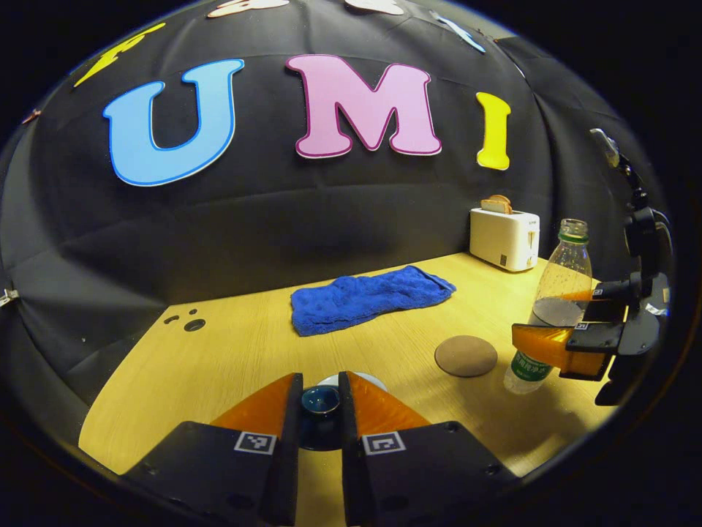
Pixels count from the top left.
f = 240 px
The point at (x=147, y=244) further away than the point at (x=505, y=239)?
Answer:
nope
Could you check which is nearer to the camera, the point at (x=297, y=395) or the point at (x=164, y=165)? Reply in plain English.
Answer:
Of the point at (x=297, y=395) and the point at (x=164, y=165), the camera is closer to the point at (x=297, y=395).
From where the camera sits, does the point at (x=331, y=102) lie nearer than the point at (x=353, y=434)?
Answer:
nope
Find the depth of the point at (x=382, y=196). Reply in plain English.
Answer:
From where the picture was taken, the point at (x=382, y=196) is about 53.7 cm away.
